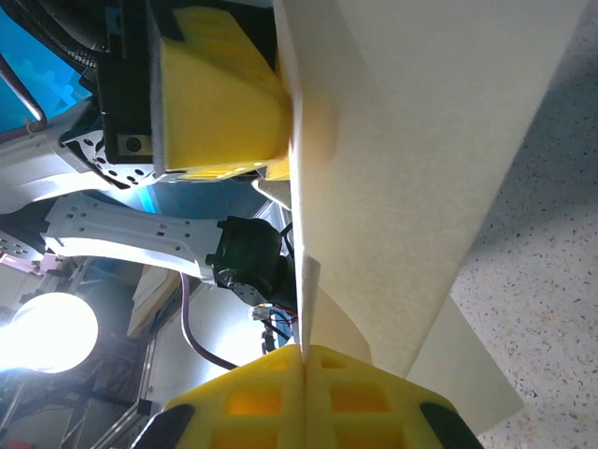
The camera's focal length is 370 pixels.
From the camera's point of view, is pixel (234, 32) or pixel (56, 312) farther away?
=> Pixel (56, 312)
Which would the camera see as farther away: pixel (183, 350) or pixel (147, 97)?
=> Pixel (183, 350)
Is pixel (174, 327) more than 130 cm from where the picture was taken?
=> No
Pixel (224, 102) is how far from the camera (cm)?
=> 9 cm
Tell me how far into the scene pixel (145, 101) sits, measured from the camera. Give it in cm.
=> 14 cm
What is the distance between pixel (224, 102) and pixel (147, 97), measured point to point (cm)?
=> 7 cm
